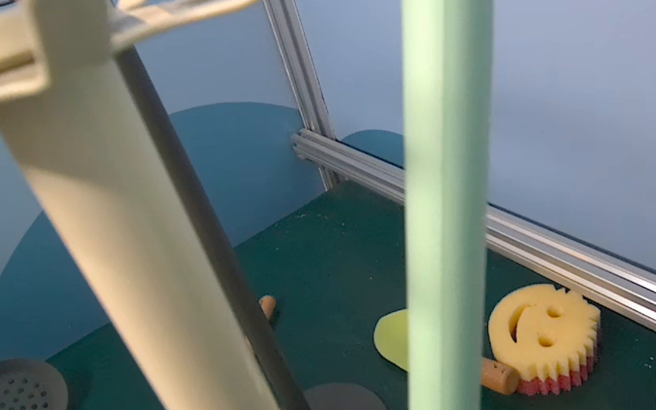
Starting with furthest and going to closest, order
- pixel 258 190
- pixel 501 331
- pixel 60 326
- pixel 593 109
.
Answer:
pixel 258 190
pixel 60 326
pixel 501 331
pixel 593 109

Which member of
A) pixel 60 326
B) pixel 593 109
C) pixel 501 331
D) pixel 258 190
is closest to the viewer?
pixel 593 109

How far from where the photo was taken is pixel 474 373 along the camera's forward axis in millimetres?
70

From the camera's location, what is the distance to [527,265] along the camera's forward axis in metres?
0.540

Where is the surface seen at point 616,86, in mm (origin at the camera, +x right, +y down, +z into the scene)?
(245, -94, 416)

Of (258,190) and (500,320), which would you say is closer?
(500,320)

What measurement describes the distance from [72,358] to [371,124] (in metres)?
0.492

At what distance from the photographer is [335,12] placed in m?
0.741

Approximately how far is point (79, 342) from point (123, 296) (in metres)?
0.755

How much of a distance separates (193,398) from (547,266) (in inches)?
18.98

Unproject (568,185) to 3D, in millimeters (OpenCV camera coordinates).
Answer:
(247, -20, 510)

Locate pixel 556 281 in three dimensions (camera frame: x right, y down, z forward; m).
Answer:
(0.235, 0.072, 0.511)

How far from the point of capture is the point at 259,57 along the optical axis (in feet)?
2.817

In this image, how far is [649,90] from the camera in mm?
392

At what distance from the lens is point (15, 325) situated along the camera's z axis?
78.7cm

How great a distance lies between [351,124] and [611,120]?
1.530ft

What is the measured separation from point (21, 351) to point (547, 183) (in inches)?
28.27

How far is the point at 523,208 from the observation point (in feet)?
1.911

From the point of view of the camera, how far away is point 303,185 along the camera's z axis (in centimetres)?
95.0

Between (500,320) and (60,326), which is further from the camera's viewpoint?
(60,326)

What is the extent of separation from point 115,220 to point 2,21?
0.031 m

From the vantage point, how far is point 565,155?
49.6 cm
